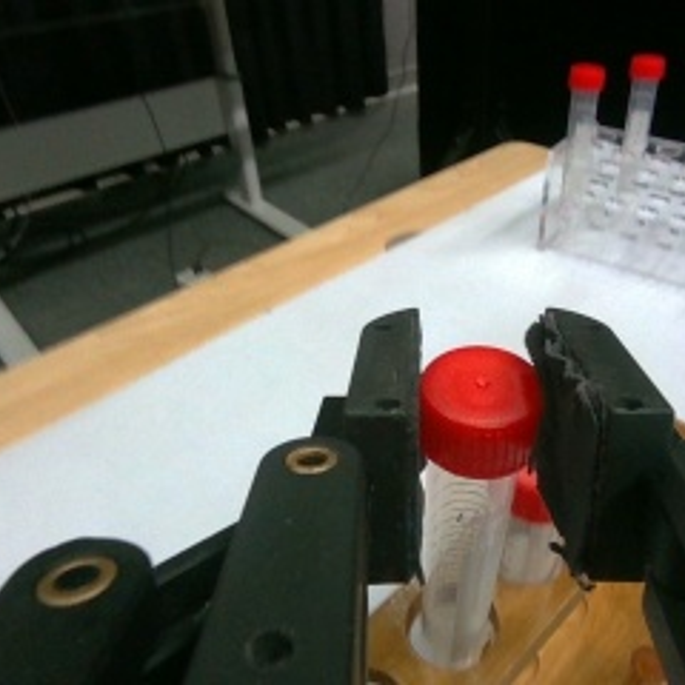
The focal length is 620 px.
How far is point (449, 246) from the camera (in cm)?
47.2
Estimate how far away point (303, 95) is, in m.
2.366
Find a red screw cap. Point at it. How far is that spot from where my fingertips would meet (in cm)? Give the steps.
Where the fingertips would meet: at (475, 384), depth ≈ 11.4 cm
Red screw cap: at (478, 406), depth ≈ 8.5 cm
Forward = object depth - fingertip depth = 8.5 - 11.4 = -2.9 cm
Right of the fingertips ≈ -0.2 cm
Down from the fingertips ≈ 0.1 cm
Straight-line distance = √(forward² + right² + down²) = √((-2.9)² + (-0.2)² + 0.1²) = 2.9 cm
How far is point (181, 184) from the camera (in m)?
2.051
